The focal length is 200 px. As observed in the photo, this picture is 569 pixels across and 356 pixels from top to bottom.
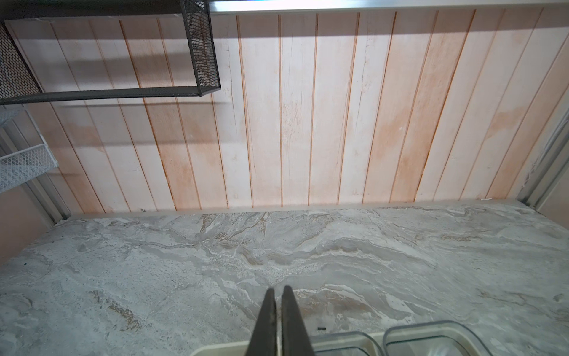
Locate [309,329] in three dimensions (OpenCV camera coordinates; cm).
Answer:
(4.0, 18.0, 26.1)

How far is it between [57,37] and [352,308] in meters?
0.62

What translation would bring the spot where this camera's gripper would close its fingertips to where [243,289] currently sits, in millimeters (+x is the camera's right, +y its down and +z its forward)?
(-56, 106, 216)

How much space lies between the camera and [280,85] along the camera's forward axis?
38.4 cm

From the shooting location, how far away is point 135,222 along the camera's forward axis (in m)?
0.45

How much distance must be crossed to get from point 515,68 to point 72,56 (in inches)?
31.76

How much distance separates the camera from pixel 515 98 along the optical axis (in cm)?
39.9

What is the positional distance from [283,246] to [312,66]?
0.32m

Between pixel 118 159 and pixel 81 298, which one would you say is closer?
pixel 81 298

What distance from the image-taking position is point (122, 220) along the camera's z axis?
1.497ft

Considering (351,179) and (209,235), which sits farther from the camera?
(351,179)

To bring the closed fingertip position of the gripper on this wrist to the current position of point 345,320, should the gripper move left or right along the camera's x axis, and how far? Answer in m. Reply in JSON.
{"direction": "right", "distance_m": 0.090}

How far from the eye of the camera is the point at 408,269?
328mm

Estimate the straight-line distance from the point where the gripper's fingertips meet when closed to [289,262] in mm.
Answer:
266

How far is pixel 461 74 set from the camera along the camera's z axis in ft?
1.25

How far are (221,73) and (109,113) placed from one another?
23.9 centimetres

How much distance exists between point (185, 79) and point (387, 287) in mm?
481

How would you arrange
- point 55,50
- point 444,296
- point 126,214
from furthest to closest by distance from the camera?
1. point 126,214
2. point 55,50
3. point 444,296

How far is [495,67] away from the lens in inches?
14.81

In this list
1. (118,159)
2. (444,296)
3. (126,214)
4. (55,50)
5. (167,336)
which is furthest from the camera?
(126,214)

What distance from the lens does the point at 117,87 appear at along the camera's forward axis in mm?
373

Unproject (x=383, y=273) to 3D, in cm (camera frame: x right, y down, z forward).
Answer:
(17.0, 13.9, 32.4)

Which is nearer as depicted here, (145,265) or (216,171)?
(145,265)

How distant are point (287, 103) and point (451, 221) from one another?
41.2 cm

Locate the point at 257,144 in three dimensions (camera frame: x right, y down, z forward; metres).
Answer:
(-0.047, -0.075, 0.432)

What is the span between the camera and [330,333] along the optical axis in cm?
25.6

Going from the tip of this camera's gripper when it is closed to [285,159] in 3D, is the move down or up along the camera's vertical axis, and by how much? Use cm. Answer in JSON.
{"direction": "up", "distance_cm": 9.7}
